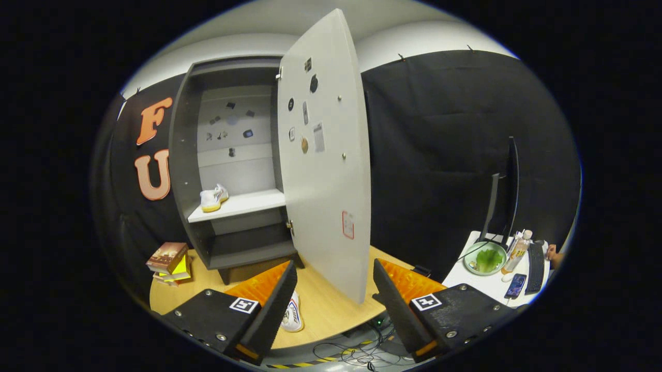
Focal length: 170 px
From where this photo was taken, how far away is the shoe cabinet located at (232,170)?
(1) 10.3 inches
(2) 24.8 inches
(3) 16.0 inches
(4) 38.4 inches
(2) 24.8 inches
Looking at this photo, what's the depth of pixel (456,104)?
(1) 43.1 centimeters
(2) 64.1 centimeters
(2) 64.1 centimeters
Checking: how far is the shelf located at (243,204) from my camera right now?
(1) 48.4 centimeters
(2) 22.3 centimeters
(1) 48.4 centimeters
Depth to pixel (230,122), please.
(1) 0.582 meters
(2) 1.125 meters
(1) 0.582 meters
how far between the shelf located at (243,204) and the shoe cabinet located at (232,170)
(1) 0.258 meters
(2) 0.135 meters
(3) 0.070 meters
(1) 0.258 meters
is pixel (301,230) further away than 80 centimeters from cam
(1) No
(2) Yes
(1) No
